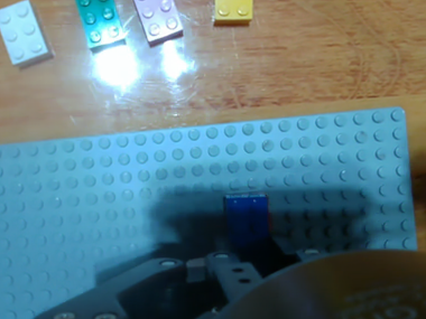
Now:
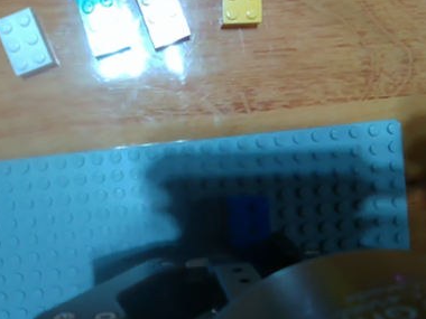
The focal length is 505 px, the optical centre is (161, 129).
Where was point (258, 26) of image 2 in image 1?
[249, 24]
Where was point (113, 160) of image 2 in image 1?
[103, 146]
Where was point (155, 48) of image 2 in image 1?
[149, 42]
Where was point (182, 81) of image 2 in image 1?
[174, 75]
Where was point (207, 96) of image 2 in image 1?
[199, 91]
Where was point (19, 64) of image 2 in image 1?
[16, 53]
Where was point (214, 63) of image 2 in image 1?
[206, 59]
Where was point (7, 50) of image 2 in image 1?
[5, 40]
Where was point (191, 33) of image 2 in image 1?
[183, 28]
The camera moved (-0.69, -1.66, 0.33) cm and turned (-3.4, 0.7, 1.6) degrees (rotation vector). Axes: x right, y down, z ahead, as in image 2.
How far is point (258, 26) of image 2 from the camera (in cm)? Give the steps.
Same point in image 1: (249, 24)
Lens distortion: small
With the camera's turn undone = (249, 24) rotated by (3.4, -0.7, -1.6) degrees = (240, -10)
Disparity in y = -10 - 26 = -36 px
Pixels from centre = -10 - 129 = -139 px
Depth = (focal length * move down - pixels from centre * move ahead) / disparity = (505 * (-1.66) - (-139) * 0.33) / (-36) = (-838.3 - (-45.87)) / (-36) = -792.43 / (-36) = 22.0 cm
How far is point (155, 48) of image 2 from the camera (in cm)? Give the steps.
Same point in image 1: (149, 42)
Lens distortion: small
With the camera's turn undone = (149, 42) rotated by (3.4, -0.7, -1.6) degrees = (140, 11)
Disparity in y = 11 - 48 = -37 px
Pixels from centre = 11 - 129 = -118 px
Depth = (focal length * move down - pixels from centre * move ahead) / disparity = (505 * (-1.66) - (-118) * 0.33) / (-37) = (-838.3 - (-38.94)) / (-37) = -799.36 / (-37) = 21.6 cm
